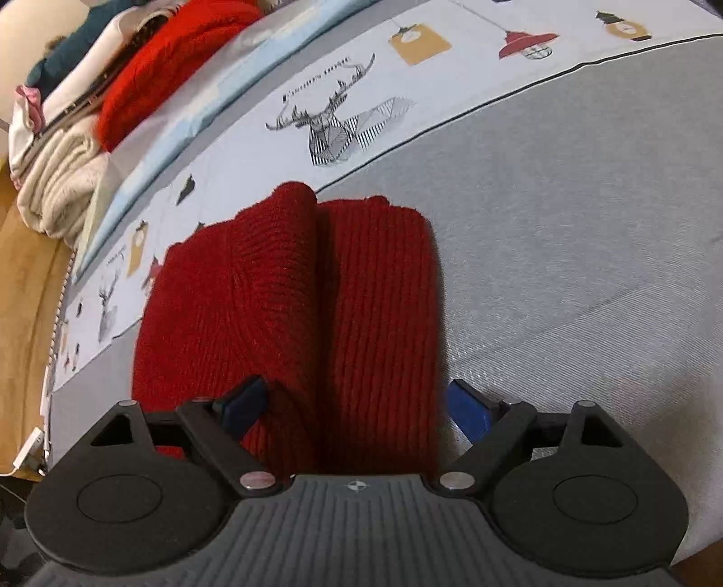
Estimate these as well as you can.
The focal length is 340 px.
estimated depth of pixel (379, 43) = 14.9 in
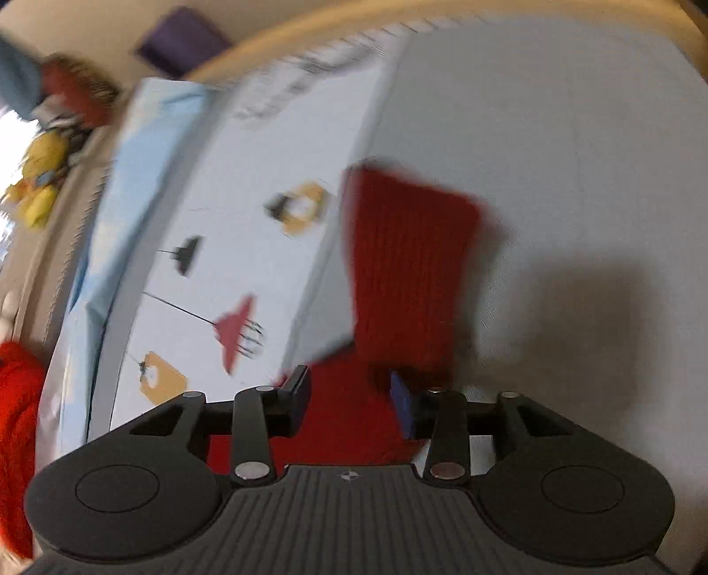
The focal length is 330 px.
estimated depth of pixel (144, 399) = 14.0 in
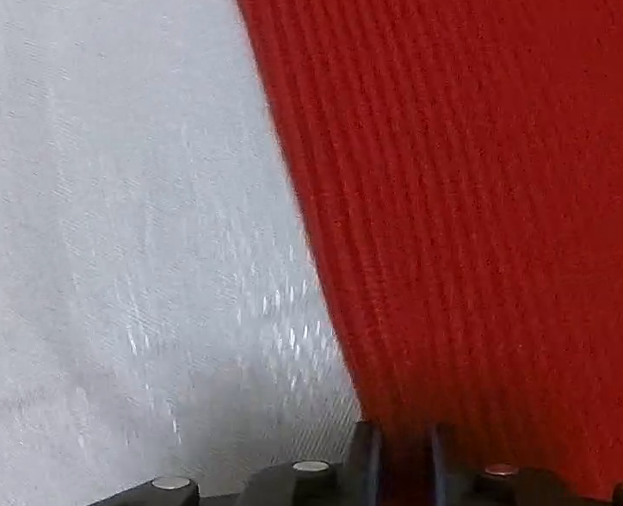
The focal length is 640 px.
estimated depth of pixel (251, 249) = 6.5 in
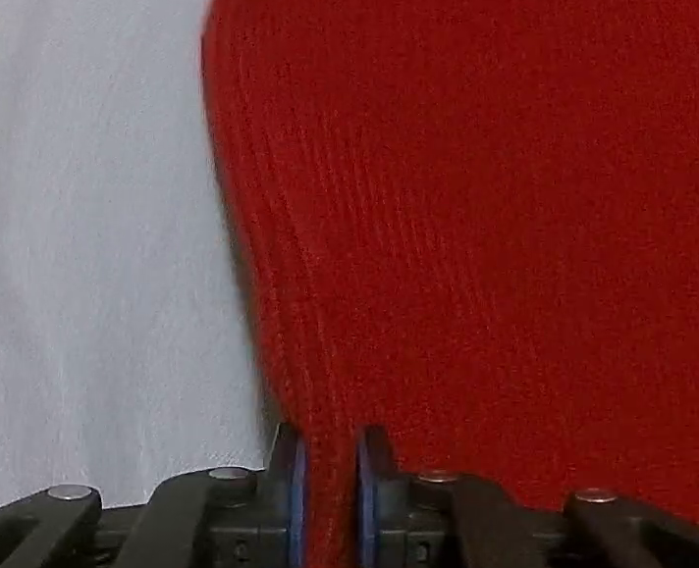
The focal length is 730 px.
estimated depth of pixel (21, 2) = 12.2 in
